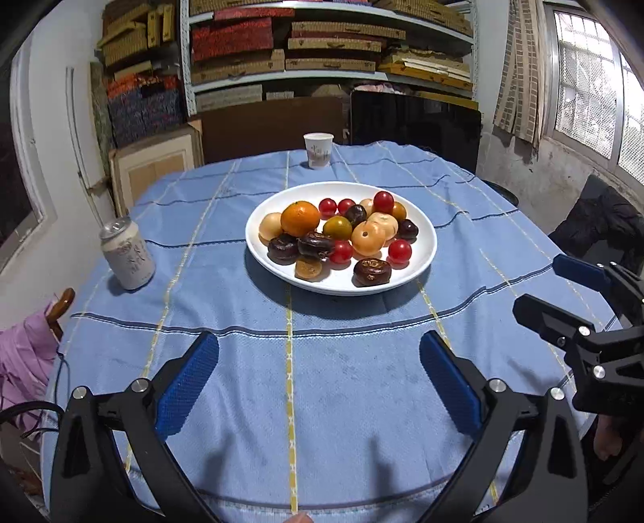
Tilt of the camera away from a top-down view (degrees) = 50
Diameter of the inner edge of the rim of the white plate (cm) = 24.6
